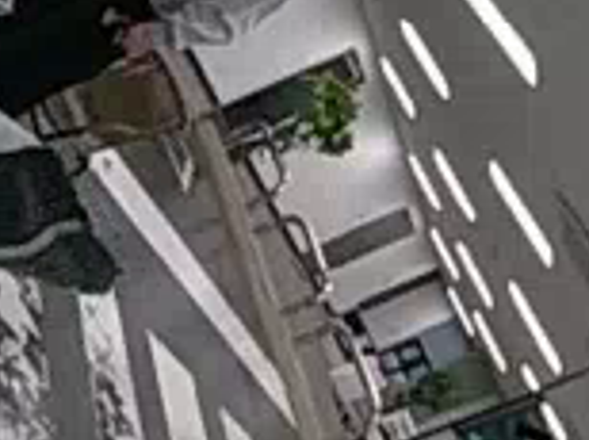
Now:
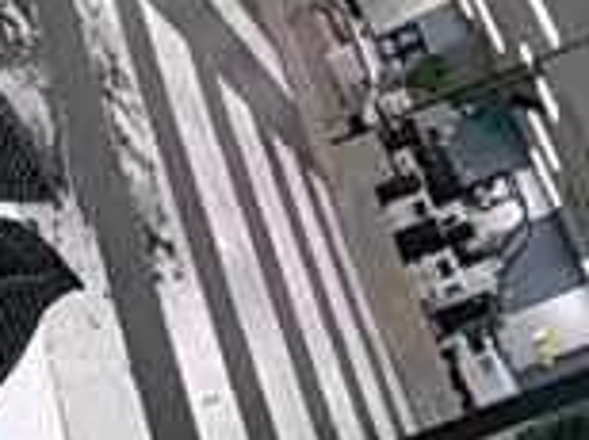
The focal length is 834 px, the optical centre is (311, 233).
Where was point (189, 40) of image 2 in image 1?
[194, 372]
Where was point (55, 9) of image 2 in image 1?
[65, 360]
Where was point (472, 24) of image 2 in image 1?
[473, 342]
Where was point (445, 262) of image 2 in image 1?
out of view
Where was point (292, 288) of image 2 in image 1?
out of view
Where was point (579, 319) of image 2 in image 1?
out of view
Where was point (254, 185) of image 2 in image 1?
out of view
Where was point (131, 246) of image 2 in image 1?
out of view
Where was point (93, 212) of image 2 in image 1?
out of view
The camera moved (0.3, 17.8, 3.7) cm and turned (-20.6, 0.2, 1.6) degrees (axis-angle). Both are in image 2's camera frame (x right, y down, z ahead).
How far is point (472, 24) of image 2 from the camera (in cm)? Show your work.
Same point in image 1: (473, 342)
Lens distortion: small
With the camera's turn undone = (473, 342) rotated by (20.6, -0.2, -1.6) degrees = (472, 33)
Disparity in y = 33 - 24 = 9 px, too small to triangulate
Depth by eye ≈ 916.0 cm
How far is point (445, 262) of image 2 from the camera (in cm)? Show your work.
Same point in image 1: out of view, so can't triangulate
Depth by eye ≈ 983.9 cm
